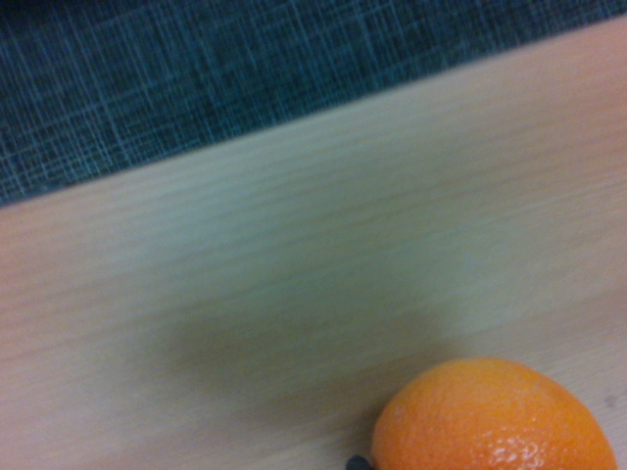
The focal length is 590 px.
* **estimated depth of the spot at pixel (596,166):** 0.155m
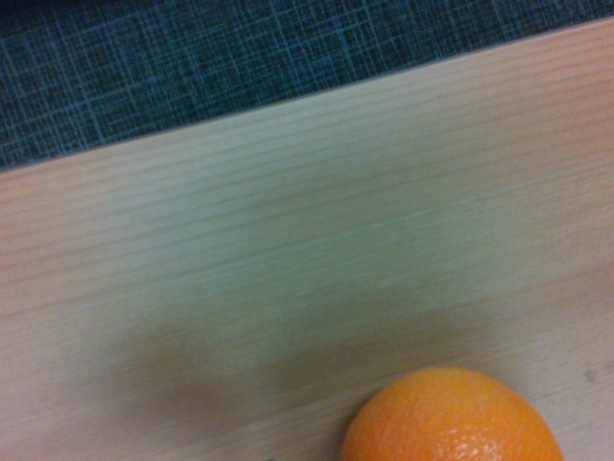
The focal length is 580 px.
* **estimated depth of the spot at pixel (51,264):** 0.147m
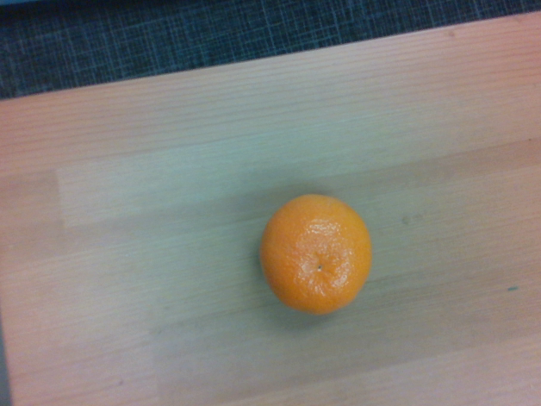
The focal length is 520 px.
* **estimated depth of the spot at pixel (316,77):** 0.287m
